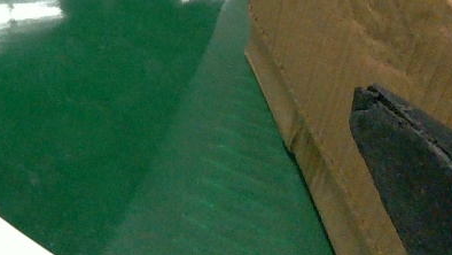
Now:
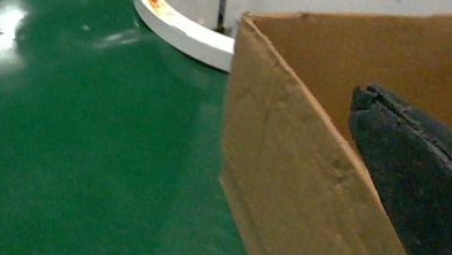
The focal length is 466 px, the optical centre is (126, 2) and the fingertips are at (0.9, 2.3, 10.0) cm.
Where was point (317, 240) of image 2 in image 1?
[333, 38]
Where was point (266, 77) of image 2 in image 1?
out of view
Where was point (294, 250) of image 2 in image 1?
[312, 64]
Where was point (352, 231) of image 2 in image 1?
[367, 8]
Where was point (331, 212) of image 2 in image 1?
[347, 3]
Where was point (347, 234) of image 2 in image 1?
[362, 13]
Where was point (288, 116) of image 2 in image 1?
out of view
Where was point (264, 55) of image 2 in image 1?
out of view
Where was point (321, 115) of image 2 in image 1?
out of view
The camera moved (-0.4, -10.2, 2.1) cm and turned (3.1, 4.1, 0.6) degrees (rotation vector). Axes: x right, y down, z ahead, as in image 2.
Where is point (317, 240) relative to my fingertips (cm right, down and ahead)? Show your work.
Same point in image 1: (333, 38)
Lens distortion: small
Without the rotation = (333, 38) rotated by (-3.1, -4.1, -0.6) degrees = (296, 60)
Parallax in y = 60 - 240 = -180 px
Pixels from centre = 60 - 2 = 58 px
Depth = (focal length * move down - pixels from centre * move ahead) / parallax = (466 * (-10.2) - 58 * 2.1) / (-180) = (-4753.2 - 121.8) / (-180) = -4875 / (-180) = 27.1 cm
Right of the camera ~ 11.2 cm
Down from the camera ~ 14.0 cm
Offset = (right, down, depth) - fingertips = (11.2, 14.0, 27.1) - (0.9, 2.3, 10.0) = (10.3, 11.7, 17.1) cm
If I closed now, would that point be between the fingertips? no
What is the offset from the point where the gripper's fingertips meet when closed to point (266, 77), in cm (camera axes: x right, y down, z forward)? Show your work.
Same point in image 1: out of view, so can't triangulate
Estimated depth ~ 33.5 cm
Right of the camera = (x - centre x) * depth / focal length = (266 - 126) * 33.5 / 466 = 10.1 cm
Down from the camera = (y - centre y) * depth / focal length = (77 - 2) * 33.5 / 466 = 5.4 cm
Offset = (right, down, depth) - fingertips = (10.1, 5.4, 33.5) - (0.9, 2.3, 10.0) = (9.2, 3.1, 23.5) cm
If I closed now, would that point be between the fingertips? no
